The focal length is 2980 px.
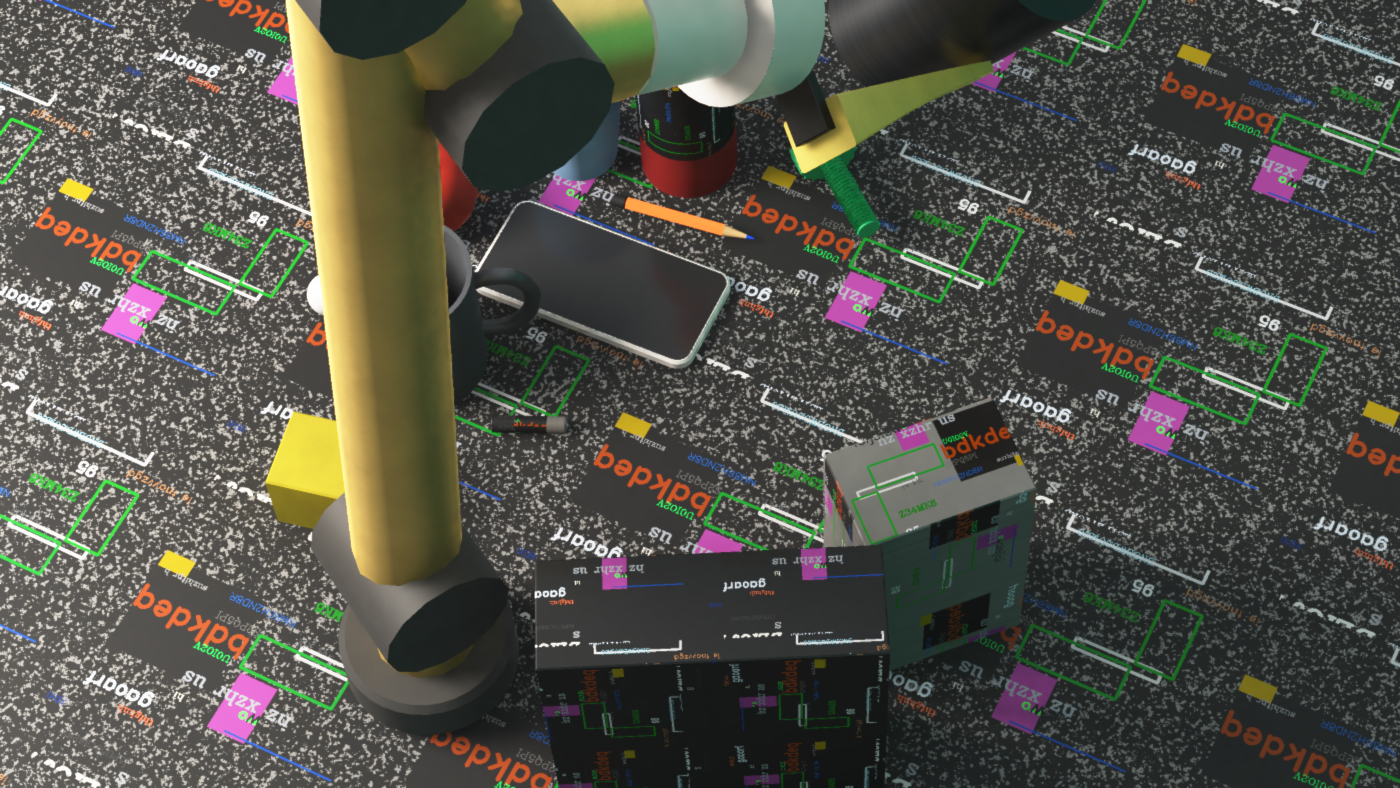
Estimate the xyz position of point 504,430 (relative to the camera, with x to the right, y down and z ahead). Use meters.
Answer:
(-0.115, 0.022, 1.759)

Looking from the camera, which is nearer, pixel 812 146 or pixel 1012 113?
pixel 812 146

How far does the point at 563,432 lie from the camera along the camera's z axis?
5.765 ft

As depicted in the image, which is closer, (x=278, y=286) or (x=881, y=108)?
(x=881, y=108)

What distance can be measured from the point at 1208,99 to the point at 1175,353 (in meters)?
0.19

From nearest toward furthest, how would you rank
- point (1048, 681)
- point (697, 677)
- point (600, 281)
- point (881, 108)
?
1. point (881, 108)
2. point (697, 677)
3. point (1048, 681)
4. point (600, 281)

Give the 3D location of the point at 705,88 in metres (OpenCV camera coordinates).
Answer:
(0.003, -0.140, 1.364)

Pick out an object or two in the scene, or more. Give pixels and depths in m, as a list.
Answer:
- pencil (676,216): 1.830 m
- box (715,669): 1.475 m

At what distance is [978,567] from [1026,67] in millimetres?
416

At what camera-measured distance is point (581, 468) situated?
1751 mm

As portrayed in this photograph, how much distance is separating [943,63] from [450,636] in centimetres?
41.0

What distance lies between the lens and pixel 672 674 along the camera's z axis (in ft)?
4.85

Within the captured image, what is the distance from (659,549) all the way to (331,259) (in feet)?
1.47

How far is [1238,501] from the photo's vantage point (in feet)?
5.66

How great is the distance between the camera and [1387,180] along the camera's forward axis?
1.83 m

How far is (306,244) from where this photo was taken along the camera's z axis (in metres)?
1.84

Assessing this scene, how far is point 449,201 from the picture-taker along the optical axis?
179.8 cm

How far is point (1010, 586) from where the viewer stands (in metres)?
1.64
